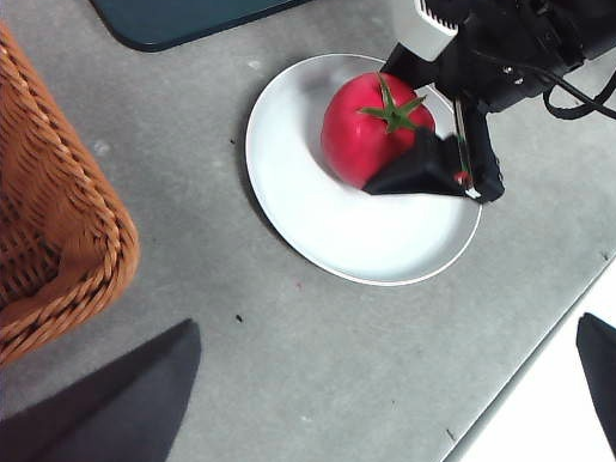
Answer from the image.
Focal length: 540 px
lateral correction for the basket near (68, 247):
left
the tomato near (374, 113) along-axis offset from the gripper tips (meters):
0.233
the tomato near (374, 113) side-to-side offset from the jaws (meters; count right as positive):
-0.011
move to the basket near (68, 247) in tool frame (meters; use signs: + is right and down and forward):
(-0.171, 0.053, 0.156)
